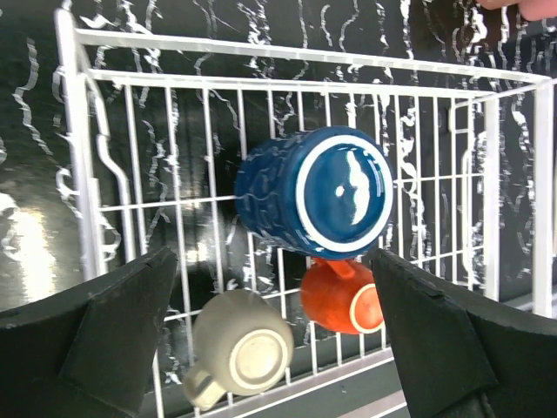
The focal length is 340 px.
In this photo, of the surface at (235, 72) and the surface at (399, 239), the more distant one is the surface at (399, 239).
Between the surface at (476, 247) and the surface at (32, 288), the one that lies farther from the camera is the surface at (476, 247).
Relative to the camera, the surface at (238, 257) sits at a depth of 31.4 centimetres.
